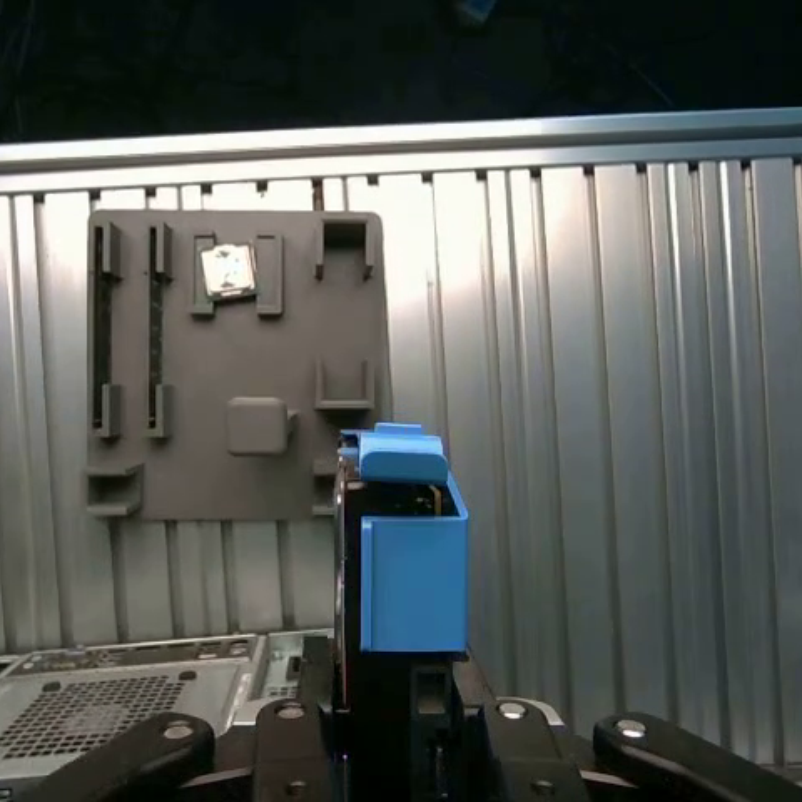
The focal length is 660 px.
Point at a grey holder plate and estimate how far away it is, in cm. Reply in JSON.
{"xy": [239, 366], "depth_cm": 46.7}
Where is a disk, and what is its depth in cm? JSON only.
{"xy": [415, 578], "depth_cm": 12.1}
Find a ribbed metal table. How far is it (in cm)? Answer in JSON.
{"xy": [654, 416], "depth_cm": 48.6}
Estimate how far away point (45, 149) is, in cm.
46.9
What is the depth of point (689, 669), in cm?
48.6
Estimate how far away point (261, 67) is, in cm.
131.4
